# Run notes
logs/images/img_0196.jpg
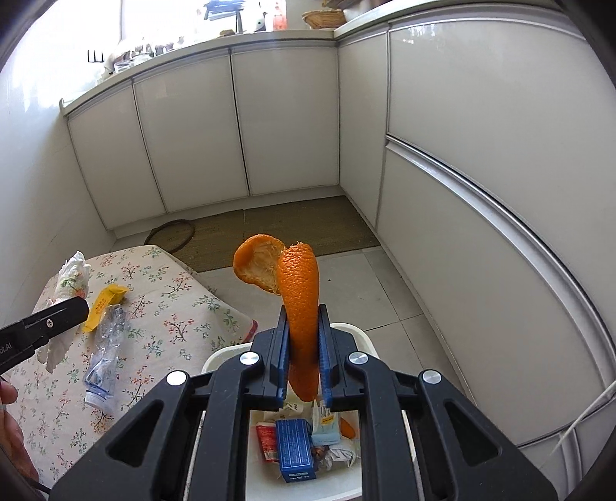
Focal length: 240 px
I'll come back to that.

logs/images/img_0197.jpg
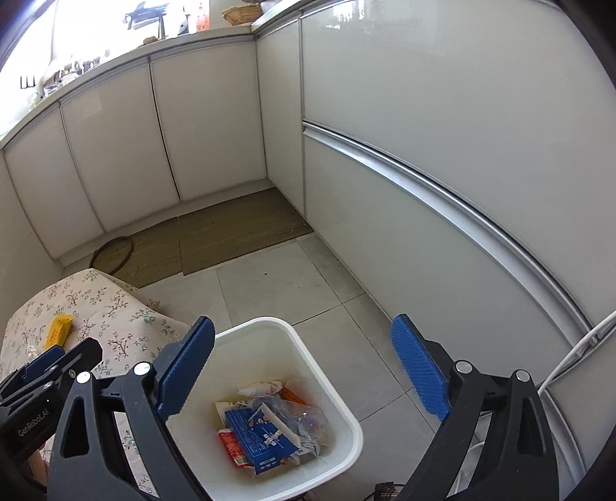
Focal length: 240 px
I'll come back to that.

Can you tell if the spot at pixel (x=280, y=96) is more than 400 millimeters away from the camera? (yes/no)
yes

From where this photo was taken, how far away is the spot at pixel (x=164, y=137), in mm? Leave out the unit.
708

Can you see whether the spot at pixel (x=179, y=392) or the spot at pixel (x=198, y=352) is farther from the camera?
spot at pixel (x=198, y=352)

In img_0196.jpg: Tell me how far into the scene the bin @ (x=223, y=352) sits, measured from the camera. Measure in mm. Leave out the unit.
281

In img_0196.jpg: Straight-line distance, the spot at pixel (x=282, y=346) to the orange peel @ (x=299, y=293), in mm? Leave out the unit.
27

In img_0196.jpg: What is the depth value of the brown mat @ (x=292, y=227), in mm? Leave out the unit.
945

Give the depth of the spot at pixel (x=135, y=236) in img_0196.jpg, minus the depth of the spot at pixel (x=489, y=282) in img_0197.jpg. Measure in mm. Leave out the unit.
764

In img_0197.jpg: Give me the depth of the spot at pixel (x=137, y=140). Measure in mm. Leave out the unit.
653

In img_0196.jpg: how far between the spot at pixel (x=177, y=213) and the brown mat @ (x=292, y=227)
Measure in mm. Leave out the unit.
562

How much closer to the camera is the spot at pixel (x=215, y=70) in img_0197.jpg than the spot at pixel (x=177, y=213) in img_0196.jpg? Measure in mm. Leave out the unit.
365

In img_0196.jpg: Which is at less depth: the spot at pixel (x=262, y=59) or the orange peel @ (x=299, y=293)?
orange peel @ (x=299, y=293)

